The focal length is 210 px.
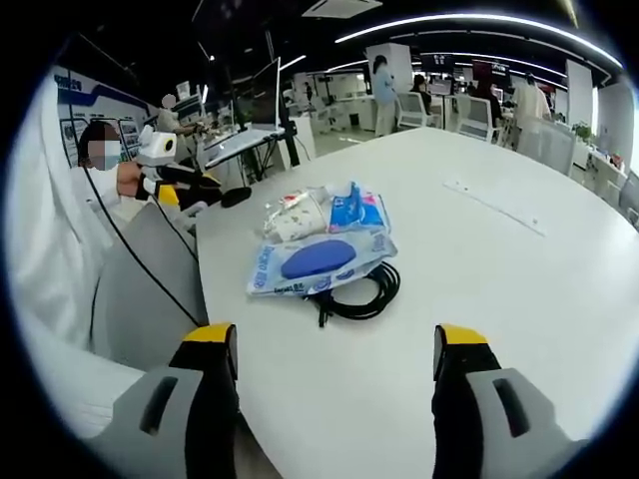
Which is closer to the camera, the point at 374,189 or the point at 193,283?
the point at 193,283

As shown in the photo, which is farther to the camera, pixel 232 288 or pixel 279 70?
pixel 279 70

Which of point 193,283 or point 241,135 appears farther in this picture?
point 241,135

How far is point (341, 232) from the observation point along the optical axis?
0.35m

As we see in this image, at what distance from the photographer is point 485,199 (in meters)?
0.39

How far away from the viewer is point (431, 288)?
256mm

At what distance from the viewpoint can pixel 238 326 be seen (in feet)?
0.84

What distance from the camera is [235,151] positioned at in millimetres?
534

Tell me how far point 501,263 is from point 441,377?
0.963 ft

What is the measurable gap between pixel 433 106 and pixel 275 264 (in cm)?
353.9

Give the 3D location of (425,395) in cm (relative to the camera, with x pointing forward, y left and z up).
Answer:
(15.1, -9.7, -16.8)

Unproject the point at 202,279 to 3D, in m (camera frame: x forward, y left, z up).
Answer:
(0.338, 0.245, -0.090)

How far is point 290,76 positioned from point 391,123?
3070mm

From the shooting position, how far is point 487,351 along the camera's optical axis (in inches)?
2.52

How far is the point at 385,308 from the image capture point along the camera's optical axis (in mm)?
248

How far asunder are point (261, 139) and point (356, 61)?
555.5cm

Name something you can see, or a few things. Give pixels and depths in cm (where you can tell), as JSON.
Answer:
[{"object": "coiled black cable", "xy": [361, 289]}, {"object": "bag", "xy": [318, 261], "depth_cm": 28.8}]

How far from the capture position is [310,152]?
6.924 feet
